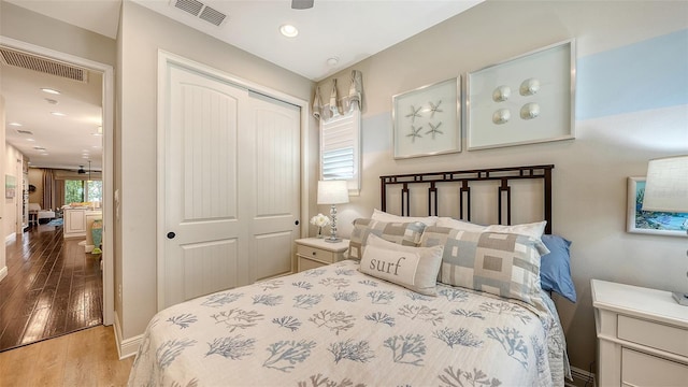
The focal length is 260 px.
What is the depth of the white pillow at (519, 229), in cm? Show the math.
Opposite edges: (485, 230), (546, 225)
Physical size ≈ 36.3 cm
Size in the image = √((546 − 485)² + (230 − 225)²) = 61 px
Distance = focal length × physical size ÷ size in the image = 260 × 36.3 ÷ 61 = 154.7 cm
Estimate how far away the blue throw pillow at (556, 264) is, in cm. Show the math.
Opposite edges: (553, 234), (559, 295)
Physical size ≈ 34.2 cm
Size in the image = √((559 − 553)² + (295 − 234)²) = 61 px
Distance = focal length × physical size ÷ size in the image = 260 × 34.2 ÷ 61 = 145.8 cm
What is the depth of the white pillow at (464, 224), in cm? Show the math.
Opposite edges: (436, 220), (486, 229)
Physical size ≈ 35.1 cm
Size in the image = √((486 − 436)² + (229 − 220)²) = 51 px
Distance = focal length × physical size ÷ size in the image = 260 × 35.1 ÷ 51 = 178.9 cm
